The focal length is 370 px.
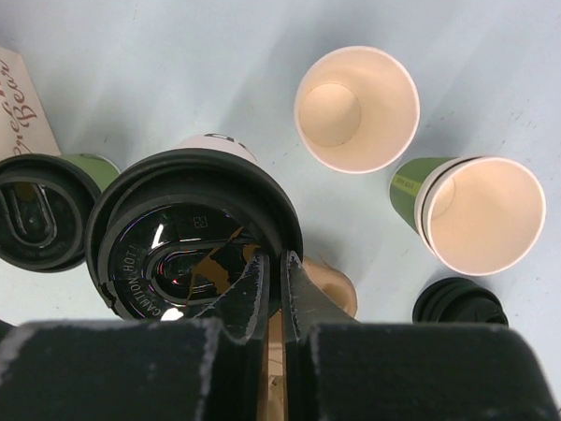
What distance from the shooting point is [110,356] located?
0.032 m

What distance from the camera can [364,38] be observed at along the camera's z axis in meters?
0.349

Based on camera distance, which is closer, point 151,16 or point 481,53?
point 151,16

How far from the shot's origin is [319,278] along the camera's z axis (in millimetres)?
344

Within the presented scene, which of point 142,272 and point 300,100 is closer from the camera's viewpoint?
point 142,272

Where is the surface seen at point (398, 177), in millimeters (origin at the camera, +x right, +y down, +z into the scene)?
(113, -33, 350)

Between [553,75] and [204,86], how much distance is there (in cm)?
35.4

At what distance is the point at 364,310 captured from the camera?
41.5 cm

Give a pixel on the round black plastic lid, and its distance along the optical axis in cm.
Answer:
[196,234], 14.0 cm

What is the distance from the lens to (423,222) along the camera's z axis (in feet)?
0.900

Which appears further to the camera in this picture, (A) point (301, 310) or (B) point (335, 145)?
(B) point (335, 145)

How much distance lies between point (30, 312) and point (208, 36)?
13.72 inches

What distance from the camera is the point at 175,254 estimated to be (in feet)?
0.468

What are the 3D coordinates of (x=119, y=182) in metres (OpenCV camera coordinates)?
(-0.061, -0.011, 0.136)

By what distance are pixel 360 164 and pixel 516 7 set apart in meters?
0.244

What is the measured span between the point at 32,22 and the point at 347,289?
0.381 metres

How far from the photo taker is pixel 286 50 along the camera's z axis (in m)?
0.347

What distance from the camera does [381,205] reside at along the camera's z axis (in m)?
0.389
